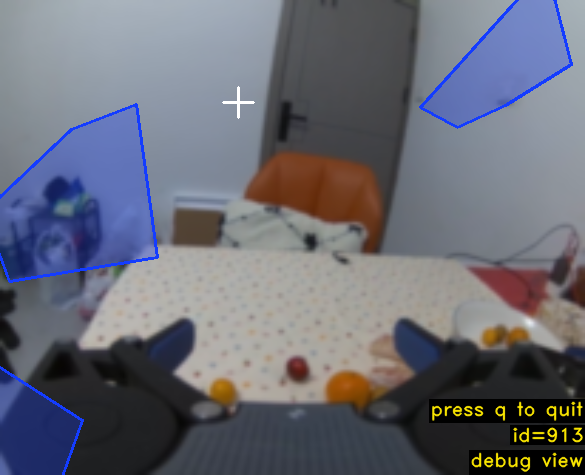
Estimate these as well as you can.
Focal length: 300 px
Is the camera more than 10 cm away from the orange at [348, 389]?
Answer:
Yes.
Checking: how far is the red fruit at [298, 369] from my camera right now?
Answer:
28.9 cm.
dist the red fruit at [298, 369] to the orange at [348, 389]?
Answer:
5.9 cm.
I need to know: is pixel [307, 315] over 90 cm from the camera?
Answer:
No.
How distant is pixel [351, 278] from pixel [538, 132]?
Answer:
99.5 cm.
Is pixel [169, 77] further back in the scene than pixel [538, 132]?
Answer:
Yes.
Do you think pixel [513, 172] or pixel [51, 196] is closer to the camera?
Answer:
Pixel [513, 172].
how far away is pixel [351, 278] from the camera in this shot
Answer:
54.1 cm.
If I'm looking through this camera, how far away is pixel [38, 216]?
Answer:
138.9 cm.
